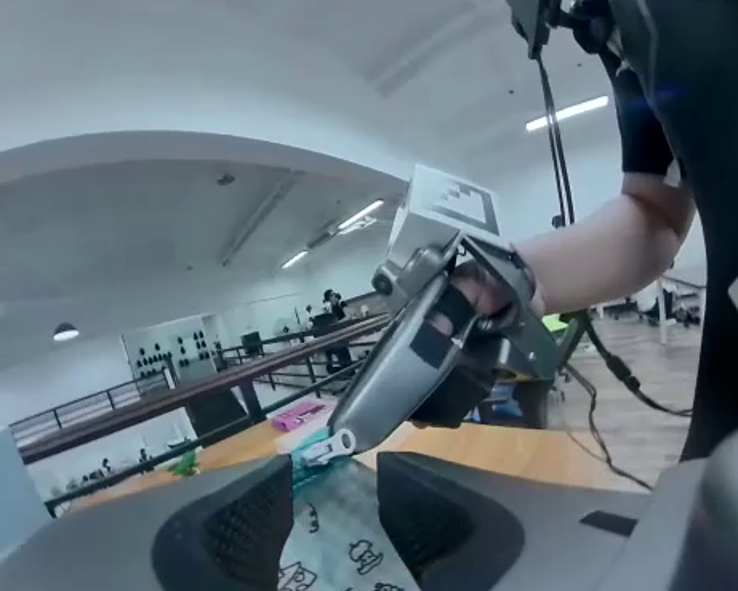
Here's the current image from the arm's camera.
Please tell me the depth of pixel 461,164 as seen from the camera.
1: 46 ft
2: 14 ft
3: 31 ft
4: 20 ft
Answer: 2: 14 ft
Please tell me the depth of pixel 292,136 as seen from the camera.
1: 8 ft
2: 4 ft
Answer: 2: 4 ft
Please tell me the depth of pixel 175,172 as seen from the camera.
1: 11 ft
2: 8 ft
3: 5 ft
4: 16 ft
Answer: 2: 8 ft
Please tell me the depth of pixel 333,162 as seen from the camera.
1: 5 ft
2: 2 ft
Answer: 1: 5 ft
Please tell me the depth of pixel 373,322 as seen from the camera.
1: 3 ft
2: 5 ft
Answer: 2: 5 ft
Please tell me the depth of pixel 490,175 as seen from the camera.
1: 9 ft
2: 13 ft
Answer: 2: 13 ft
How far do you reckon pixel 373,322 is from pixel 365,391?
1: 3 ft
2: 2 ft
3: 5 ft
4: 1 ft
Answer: 3: 5 ft
